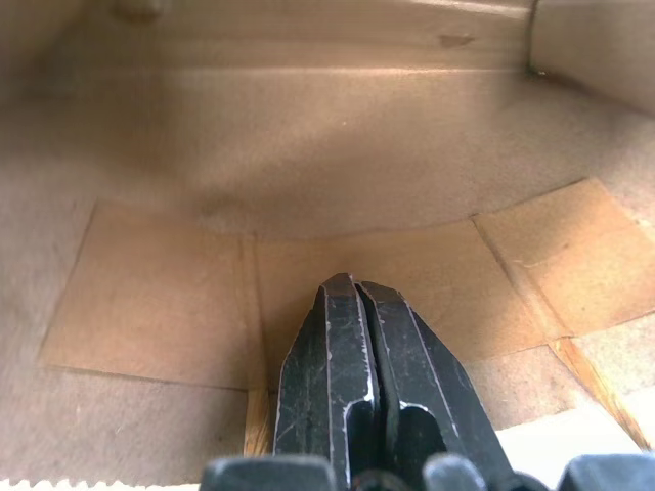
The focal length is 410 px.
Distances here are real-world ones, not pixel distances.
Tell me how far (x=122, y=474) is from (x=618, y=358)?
114mm

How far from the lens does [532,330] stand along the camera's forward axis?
0.335ft

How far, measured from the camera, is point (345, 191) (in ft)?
0.397

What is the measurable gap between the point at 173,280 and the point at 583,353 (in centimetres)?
10.3

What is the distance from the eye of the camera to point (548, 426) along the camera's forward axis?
91 mm

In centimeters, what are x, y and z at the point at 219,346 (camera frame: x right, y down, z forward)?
(-2.4, 2.3, 9.2)

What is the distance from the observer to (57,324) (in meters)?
0.088

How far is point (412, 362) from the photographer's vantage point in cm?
6.6

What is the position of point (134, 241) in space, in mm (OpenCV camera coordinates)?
(-48, -1, 102)

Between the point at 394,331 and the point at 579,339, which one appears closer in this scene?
the point at 394,331

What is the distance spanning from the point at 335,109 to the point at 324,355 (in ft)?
0.291

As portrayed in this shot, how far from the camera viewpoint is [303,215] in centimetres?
11.6

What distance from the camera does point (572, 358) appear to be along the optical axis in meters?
0.098

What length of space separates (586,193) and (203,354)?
0.402 ft

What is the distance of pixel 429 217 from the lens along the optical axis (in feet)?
0.397

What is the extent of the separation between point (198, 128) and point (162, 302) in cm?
5.4

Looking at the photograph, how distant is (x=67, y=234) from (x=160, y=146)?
1.36 inches

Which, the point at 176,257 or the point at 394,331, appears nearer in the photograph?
the point at 394,331

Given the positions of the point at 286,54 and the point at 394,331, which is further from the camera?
the point at 286,54

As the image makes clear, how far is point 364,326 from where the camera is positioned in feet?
0.236

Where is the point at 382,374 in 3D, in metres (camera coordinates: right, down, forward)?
(0.009, 0.021, 0.065)
